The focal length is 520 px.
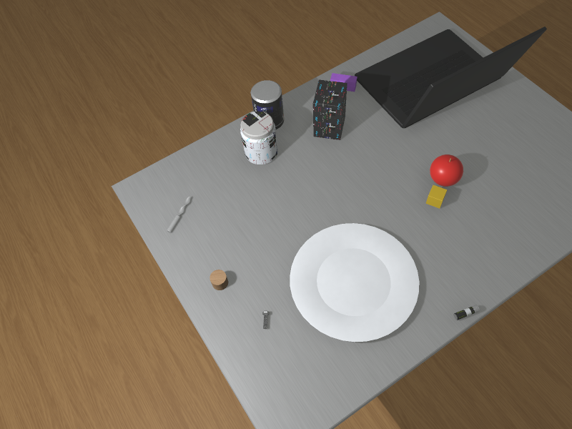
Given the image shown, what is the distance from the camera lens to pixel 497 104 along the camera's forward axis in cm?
131.8

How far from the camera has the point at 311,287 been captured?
108.3 cm

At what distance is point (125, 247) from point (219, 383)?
0.670 metres

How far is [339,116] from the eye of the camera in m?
1.216

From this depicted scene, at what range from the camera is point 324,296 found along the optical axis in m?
1.075

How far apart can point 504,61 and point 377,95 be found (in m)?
0.305

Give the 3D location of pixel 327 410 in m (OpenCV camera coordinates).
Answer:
(0.077, 0.362, 0.964)

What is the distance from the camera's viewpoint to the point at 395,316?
1.036 meters

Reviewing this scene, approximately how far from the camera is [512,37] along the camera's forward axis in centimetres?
253.1

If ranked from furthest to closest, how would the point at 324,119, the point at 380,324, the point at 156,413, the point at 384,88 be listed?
the point at 156,413
the point at 384,88
the point at 324,119
the point at 380,324

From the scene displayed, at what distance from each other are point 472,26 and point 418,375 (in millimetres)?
1769

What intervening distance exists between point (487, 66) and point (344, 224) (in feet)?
1.601

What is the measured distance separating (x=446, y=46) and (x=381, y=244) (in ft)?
2.108

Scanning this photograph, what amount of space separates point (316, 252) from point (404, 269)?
188mm

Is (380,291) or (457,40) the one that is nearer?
(380,291)

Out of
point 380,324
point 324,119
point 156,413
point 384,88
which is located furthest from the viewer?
point 156,413

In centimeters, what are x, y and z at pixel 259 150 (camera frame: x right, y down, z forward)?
(-6.1, -14.9, 120.9)

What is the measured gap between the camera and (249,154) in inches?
48.63

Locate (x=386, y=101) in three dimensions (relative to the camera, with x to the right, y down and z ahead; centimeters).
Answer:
(25.7, -28.9, 132.9)

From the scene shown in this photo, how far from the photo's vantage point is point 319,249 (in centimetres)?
112.4

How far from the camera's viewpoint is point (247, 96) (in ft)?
7.981

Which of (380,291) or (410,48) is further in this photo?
(410,48)
